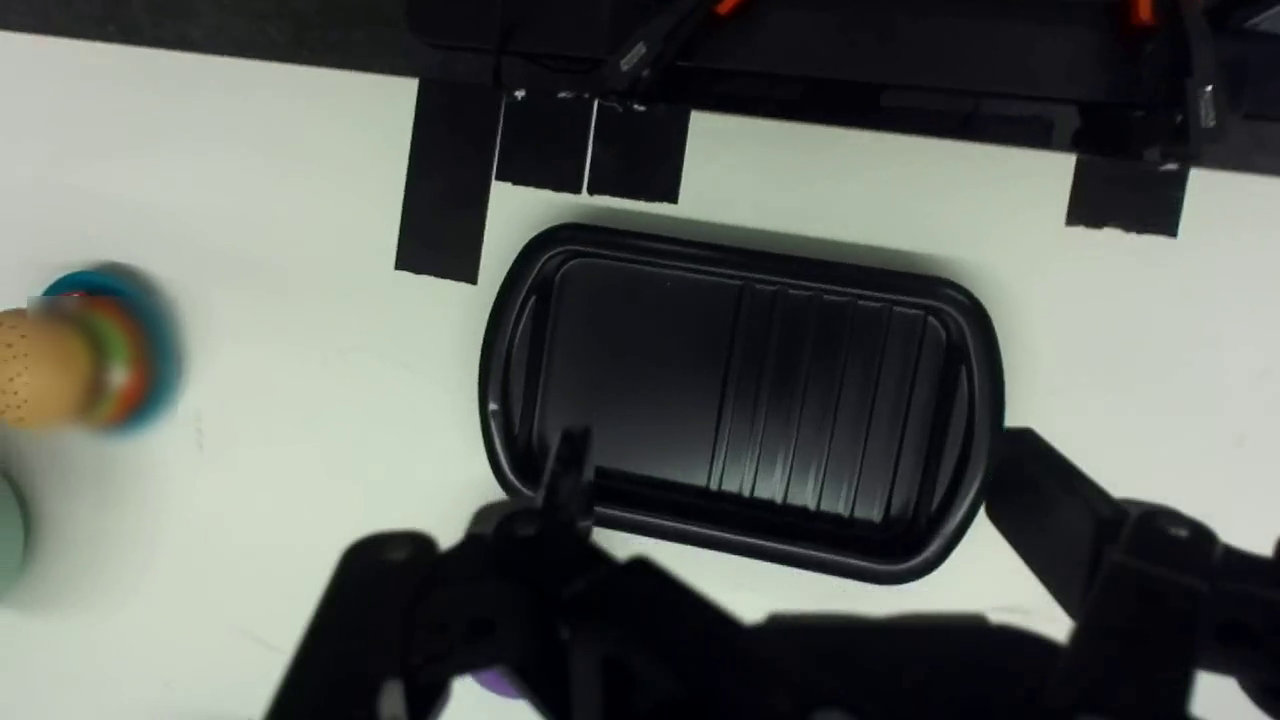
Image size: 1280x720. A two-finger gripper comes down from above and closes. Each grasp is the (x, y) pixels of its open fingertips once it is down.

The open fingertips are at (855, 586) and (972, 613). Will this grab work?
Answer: No

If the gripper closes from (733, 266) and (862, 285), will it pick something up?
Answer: No

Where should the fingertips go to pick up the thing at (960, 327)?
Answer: [[697, 555], [710, 479]]

